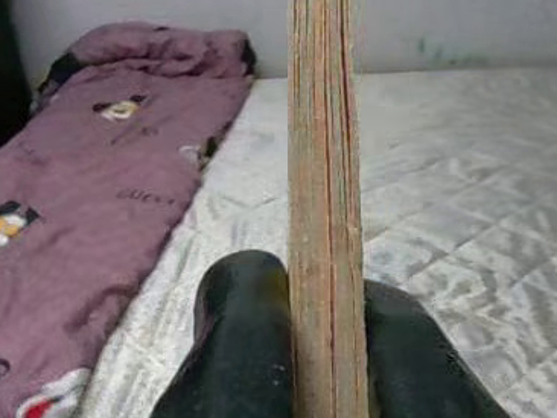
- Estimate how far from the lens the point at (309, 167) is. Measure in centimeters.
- Roughly 8.8cm
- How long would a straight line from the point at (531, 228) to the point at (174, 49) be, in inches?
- Roughly 37.0in
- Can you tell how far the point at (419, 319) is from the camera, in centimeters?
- Roughly 7.7cm
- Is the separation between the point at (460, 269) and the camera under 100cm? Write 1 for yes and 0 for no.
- 1
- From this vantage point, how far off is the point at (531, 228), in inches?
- Roughly 33.6in
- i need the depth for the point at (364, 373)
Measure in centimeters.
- Roughly 6.7cm
